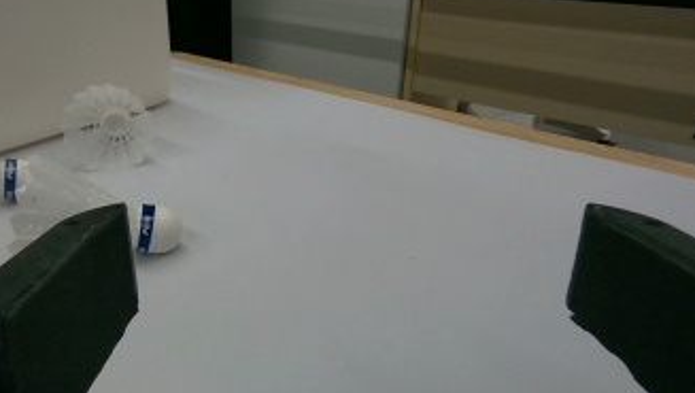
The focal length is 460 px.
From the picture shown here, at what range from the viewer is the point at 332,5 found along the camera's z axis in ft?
5.064

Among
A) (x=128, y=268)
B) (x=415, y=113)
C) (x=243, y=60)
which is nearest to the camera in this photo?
(x=128, y=268)

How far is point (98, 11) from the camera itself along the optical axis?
36.0 cm

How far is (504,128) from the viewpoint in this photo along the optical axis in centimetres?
45.2

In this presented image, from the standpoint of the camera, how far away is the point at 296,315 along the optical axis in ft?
0.695

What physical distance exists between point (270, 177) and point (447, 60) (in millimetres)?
1266

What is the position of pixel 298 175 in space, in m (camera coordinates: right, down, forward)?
(-0.036, -0.016, 0.337)

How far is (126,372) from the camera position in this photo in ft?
0.579

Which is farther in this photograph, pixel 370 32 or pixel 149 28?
pixel 370 32

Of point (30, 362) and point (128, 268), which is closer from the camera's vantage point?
point (30, 362)

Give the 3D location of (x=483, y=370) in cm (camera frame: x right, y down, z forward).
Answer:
(5.5, 7.0, 19.2)

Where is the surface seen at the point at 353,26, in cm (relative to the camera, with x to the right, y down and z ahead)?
(1.9, -56.8, 154.0)

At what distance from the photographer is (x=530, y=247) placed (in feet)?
0.894

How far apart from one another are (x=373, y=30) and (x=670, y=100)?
33.14 inches

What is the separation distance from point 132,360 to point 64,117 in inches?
8.02

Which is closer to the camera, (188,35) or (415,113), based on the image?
(415,113)

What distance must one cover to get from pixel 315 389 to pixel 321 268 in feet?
0.246

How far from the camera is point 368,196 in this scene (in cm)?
31.5

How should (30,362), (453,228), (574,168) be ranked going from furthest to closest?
(574,168) > (453,228) > (30,362)

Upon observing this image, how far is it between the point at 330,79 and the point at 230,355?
1.544 metres

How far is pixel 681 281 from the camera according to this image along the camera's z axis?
2.83 inches

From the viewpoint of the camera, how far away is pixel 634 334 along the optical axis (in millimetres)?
82

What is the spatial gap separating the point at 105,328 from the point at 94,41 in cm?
36.5
